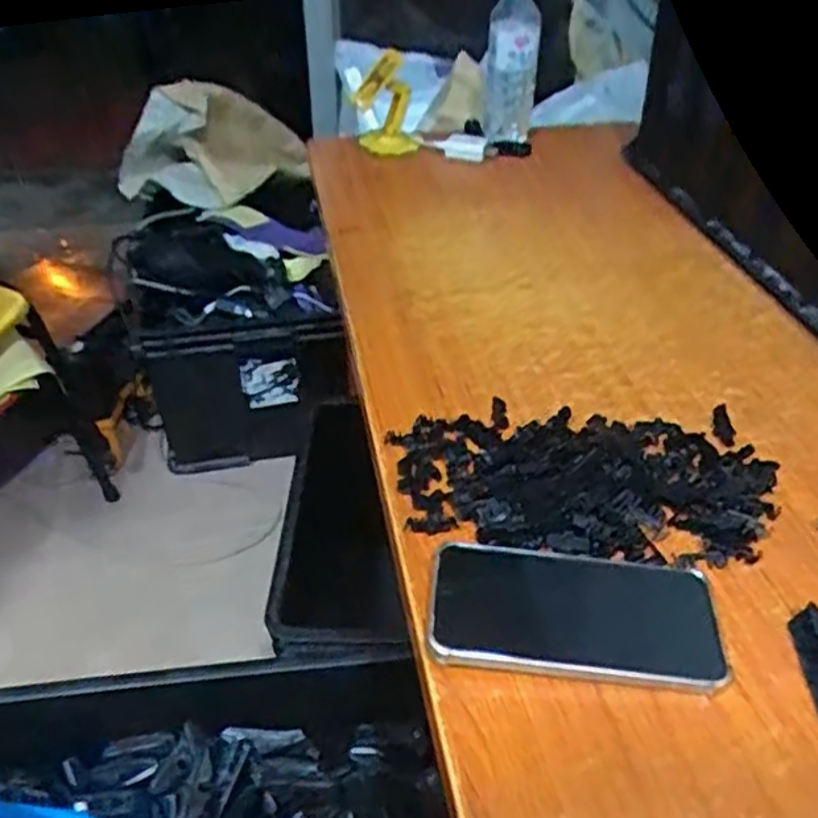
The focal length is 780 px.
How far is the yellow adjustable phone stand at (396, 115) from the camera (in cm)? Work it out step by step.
Opposite edges: (385, 50), (403, 154)
Actual size across the view ~ 15.6 cm
Apparent size = sqrt((403 - 385)**2 + (154 - 50)**2) = 106 px
Distance from the camera = focal length * actual size / apparent size = 780 * 15.6 / 106 = 114.8 cm
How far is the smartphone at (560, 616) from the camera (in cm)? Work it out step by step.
Opposite edges: (430, 601), (720, 632)
Actual size across the view ~ 17.1 cm
Apparent size = sqrt((720 - 430)**2 + (632 - 601)**2) = 292 px
Distance from the camera = focal length * actual size / apparent size = 780 * 17.1 / 292 = 45.7 cm
